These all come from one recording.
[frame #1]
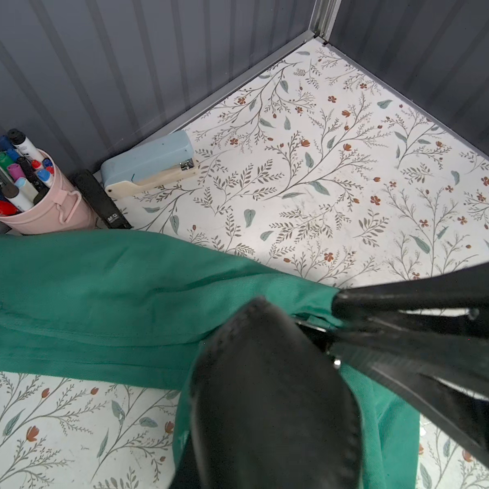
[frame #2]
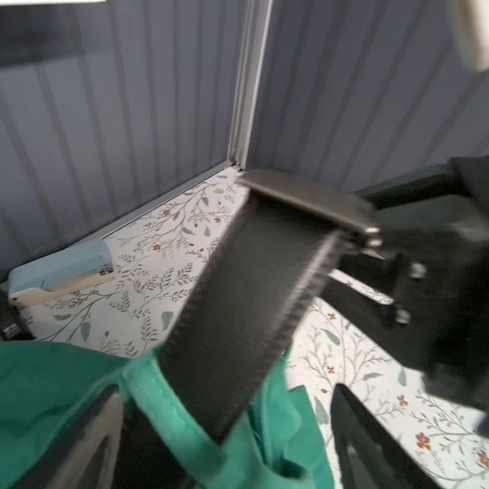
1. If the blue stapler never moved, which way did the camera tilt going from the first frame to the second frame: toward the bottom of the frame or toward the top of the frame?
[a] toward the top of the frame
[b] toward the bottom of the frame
a
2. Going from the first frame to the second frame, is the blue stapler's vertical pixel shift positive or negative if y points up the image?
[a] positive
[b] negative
b
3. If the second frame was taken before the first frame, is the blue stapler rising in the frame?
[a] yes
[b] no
a
